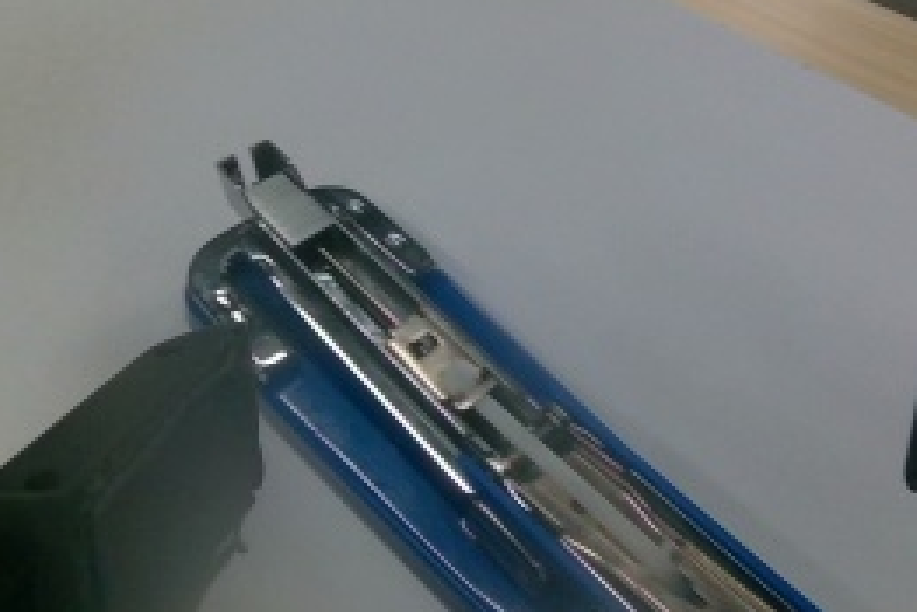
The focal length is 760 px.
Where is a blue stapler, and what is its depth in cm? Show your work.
Position in the image: (512, 498)
Edge pixels: (446, 598), (600, 426)
Span in pixels = sqrt((600 - 446)^2 + (598 - 426)^2) = 231 px
True span ≈ 4.6 cm
Distance = focal length * true span / span in pixels = 760 * 4.6 / 231 = 15.1 cm
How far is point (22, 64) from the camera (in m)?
0.282
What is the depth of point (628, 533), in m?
0.134
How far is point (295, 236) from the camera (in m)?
0.179
